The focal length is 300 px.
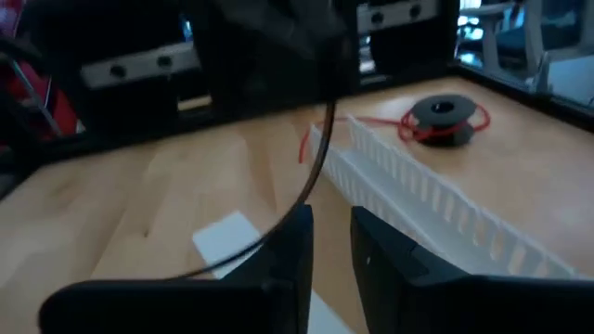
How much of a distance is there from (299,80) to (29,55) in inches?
20.99

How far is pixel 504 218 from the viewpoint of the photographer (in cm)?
24.5

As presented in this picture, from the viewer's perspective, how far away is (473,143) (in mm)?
343

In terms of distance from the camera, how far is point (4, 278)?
286mm

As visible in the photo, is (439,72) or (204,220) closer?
(204,220)

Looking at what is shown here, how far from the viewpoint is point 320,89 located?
0.10 m

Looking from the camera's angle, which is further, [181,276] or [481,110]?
[481,110]

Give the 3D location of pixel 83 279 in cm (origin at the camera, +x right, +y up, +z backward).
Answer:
(-19.3, -10.0, -26.7)

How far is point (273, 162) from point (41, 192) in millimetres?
339

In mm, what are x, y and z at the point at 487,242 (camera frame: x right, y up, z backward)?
(130, -51, -205)

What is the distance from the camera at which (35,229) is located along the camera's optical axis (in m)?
0.35

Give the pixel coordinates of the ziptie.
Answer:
(311, 186)

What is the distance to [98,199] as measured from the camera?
0.38m

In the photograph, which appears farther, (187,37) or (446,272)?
(187,37)

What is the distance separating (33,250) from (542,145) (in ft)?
1.82

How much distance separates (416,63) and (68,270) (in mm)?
342

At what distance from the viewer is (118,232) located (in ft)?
1.04

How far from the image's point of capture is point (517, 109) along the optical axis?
38.9 cm
